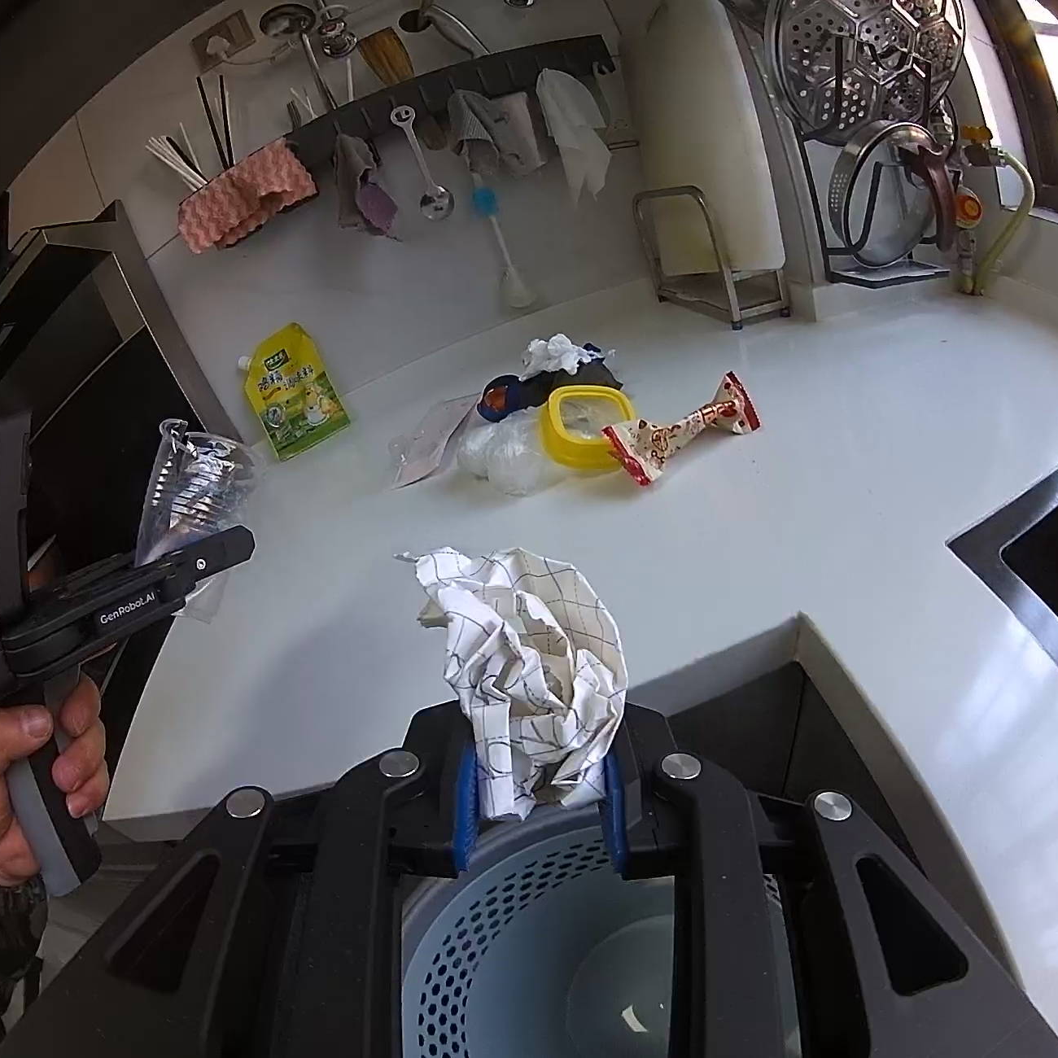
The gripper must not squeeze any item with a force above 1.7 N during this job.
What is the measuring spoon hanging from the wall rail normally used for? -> It is used for scooping or measuring out ingredients.
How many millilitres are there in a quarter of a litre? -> 250 millilitres
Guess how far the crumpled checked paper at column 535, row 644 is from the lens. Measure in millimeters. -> 98 mm or so.
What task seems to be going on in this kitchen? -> Clearing rubbish off the counter
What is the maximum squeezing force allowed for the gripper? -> 1.7 N
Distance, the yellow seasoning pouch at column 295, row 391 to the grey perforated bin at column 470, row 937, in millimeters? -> I'd say 680 mm.
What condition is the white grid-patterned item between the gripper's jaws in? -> It is crumpled up.
